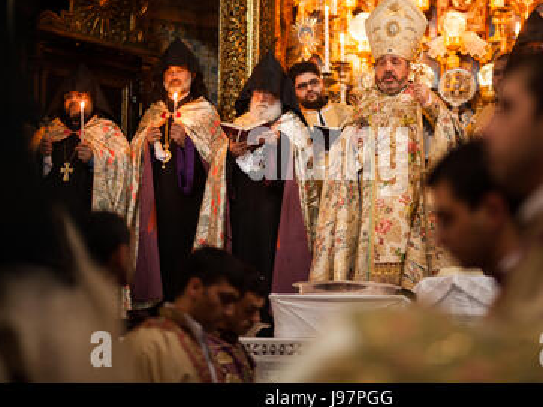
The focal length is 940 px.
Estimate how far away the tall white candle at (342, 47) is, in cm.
927.3
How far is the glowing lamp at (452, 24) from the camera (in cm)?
910.9
